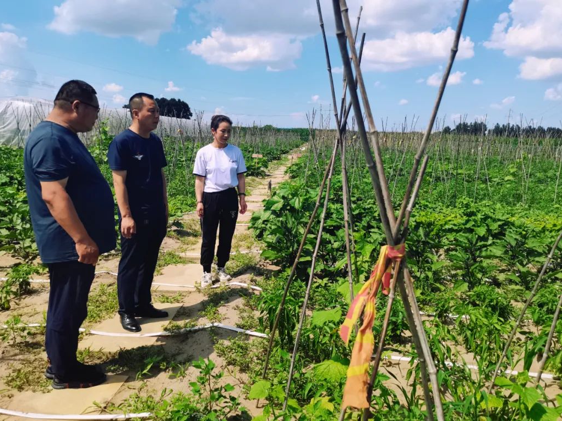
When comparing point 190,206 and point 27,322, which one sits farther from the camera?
point 190,206

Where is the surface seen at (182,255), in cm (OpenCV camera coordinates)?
(-140, 65, 523)

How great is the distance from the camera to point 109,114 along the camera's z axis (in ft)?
69.6

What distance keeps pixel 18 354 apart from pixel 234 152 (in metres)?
2.55

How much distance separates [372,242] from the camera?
3.77m

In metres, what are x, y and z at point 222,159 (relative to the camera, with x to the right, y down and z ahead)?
(-0.61, -0.54, 3.83)

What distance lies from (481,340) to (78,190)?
294cm

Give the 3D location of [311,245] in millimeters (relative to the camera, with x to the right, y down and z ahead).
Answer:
(329, 373, 3925)

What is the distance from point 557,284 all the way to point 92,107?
4.56 meters

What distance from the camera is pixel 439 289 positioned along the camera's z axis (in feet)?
13.5

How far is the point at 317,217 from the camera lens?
13.3 feet

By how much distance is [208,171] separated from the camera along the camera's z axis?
12.6 ft

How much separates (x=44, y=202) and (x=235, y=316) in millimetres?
1866

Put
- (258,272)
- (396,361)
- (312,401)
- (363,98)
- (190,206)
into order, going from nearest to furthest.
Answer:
1. (363,98)
2. (312,401)
3. (396,361)
4. (258,272)
5. (190,206)

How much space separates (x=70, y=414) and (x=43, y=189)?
1.31 metres

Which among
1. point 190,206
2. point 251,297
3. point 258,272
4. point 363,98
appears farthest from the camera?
point 190,206

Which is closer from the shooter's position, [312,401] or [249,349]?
[312,401]

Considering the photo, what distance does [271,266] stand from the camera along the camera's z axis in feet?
16.0

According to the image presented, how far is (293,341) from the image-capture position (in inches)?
110

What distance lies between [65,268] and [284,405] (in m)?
1.57

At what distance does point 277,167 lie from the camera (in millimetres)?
19031

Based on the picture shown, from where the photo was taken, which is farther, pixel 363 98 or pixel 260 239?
pixel 260 239

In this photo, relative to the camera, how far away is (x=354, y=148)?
800 centimetres
